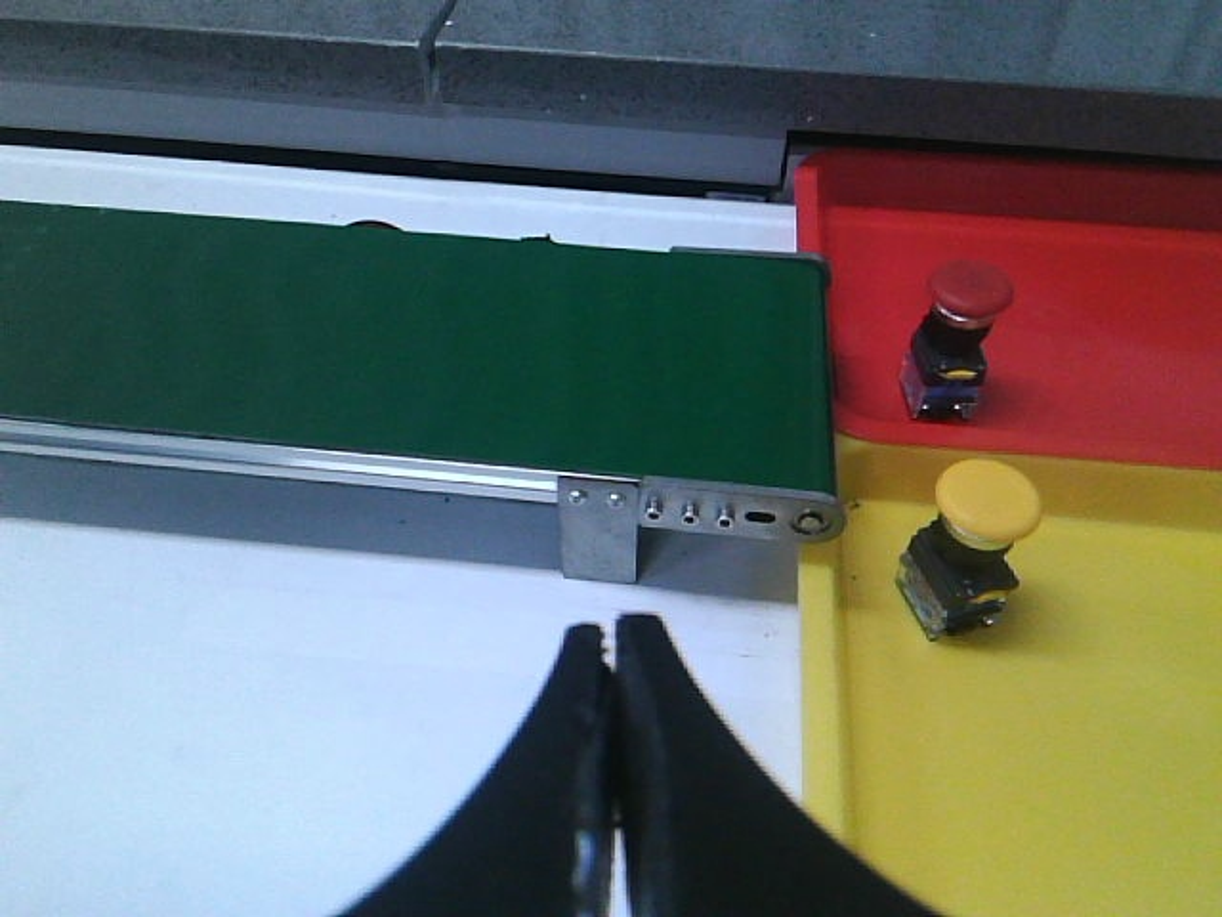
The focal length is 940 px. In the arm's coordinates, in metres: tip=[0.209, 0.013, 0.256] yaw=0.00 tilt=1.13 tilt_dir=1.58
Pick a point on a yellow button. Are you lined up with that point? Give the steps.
Yellow button: pixel (982, 539)
Spot straight below the gripper: below the image
Error right in the image ≈ 0.128 m
Error up in the image ≈ 0.157 m
Image right, in the arm's axes = (cos(yaw), sin(yaw)) = (cos(0.00), sin(0.00)) = (1.000, 0.000)
Image up, in the arm's axes = (-sin(yaw), cos(yaw)) = (0.000, 1.000)
Move = error right · image right + error up · image up = 0.128 · (1.000, 0.000) + 0.157 · (0.000, 1.000) = (0.128, 0.157) m
Target = tip + move = (0.209, 0.013) + (0.128, 0.157) = (0.337, 0.170) m
Length of the move = √(0.128² + 0.157²) = 0.203 m
Lined up (within 0.02 m)? 0.203 ≥ 0.02, so no
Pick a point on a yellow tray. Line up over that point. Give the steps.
Yellow tray: pixel (1041, 784)
Spot straight below the gripper: below the image
Error right in the image ≈ 0.150 m
Error up in the image ≈ 0.097 m
Image right, in the arm's axes = (cos(yaw), sin(yaw)) = (cos(0.00), sin(0.00)) = (1.000, 0.000)
Image up, in the arm's axes = (-sin(yaw), cos(yaw)) = (0.000, 1.000)
Move = error right · image right + error up · image up = 0.150 · (1.000, 0.000) + 0.097 · (0.000, 1.000) = (0.150, 0.097) m
Target = tip + move = (0.209, 0.013) + (0.150, 0.097) = (0.359, 0.110) m
Length of the move = √(0.150² + 0.097²) = 0.179 m
Lined up to begin with (within 0.02 m)? 0.179 ≥ 0.02, so no
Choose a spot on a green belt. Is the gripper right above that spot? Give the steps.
Green belt: pixel (422, 344)
Spot straight below the gripper: below the image
Error right in the image ≈ -0.091 m
Error up in the image ≈ 0.266 m
Image right, in the arm's axes = (cos(yaw), sin(yaw)) = (cos(0.00), sin(0.00)) = (1.000, 0.000)
Image up, in the arm's axes = (-sin(yaw), cos(yaw)) = (0.000, 1.000)
Move = error right · image right + error up · image up = -0.091 · (1.000, 0.000) + 0.266 · (0.000, 1.000) = (-0.091, 0.266) m
Target = tip + move = (0.209, 0.013) + (-0.091, 0.266) = (0.118, 0.279) m
Length of the move = √((-0.091)² + 0.266²) = 0.281 m
Lined up (within 0.02 m)? 0.281 ≥ 0.02, so no
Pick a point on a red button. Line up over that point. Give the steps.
Red button: pixel (959, 331)
Spot straight below the gripper: below the image
Error right in the image ≈ 0.155 m
Error up in the image ≈ 0.285 m
Image right, in the arm's axes = (cos(yaw), sin(yaw)) = (cos(0.00), sin(0.00)) = (1.000, 0.000)
Image up, in the arm's axes = (-sin(yaw), cos(yaw)) = (0.000, 1.000)
Move = error right · image right + error up · image up = 0.155 · (1.000, 0.000) + 0.285 · (0.000, 1.000) = (0.155, 0.285) m
Target = tip + move = (0.209, 0.013) + (0.155, 0.285) = (0.364, 0.298) m
Length of the move = √(0.155² + 0.285²) = 0.324 m
Lined up to begin with (within 0.02 m)? 0.324 ≥ 0.02, so no
